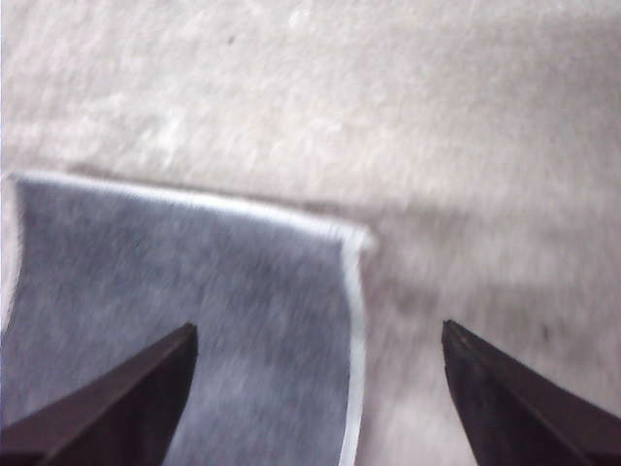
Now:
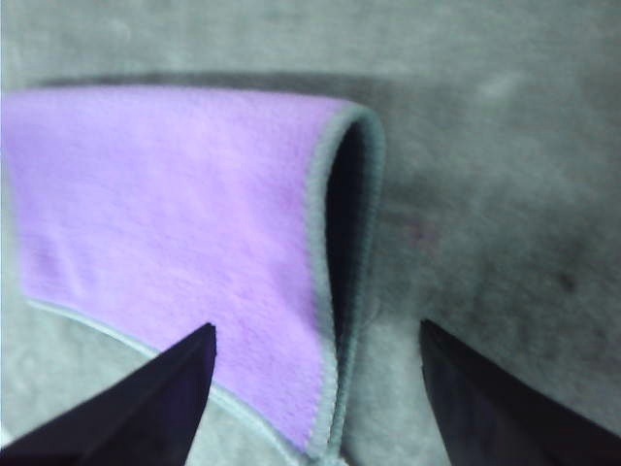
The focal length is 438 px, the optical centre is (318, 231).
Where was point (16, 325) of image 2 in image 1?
out of view
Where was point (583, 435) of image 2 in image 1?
on the gripper
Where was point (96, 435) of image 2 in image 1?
on the gripper
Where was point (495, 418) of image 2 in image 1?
on the gripper
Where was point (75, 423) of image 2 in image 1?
on the gripper
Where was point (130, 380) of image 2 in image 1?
on the gripper
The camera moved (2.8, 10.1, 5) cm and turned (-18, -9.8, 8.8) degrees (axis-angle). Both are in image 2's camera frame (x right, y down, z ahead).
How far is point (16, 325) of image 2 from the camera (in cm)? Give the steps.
Same point in image 1: out of view, so can't triangulate
Estimated depth ≈ 33.0 cm
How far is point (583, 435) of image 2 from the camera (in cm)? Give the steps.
Same point in image 1: it moves with the camera, so can't triangulate
Estimated depth ≈ 7.1 cm
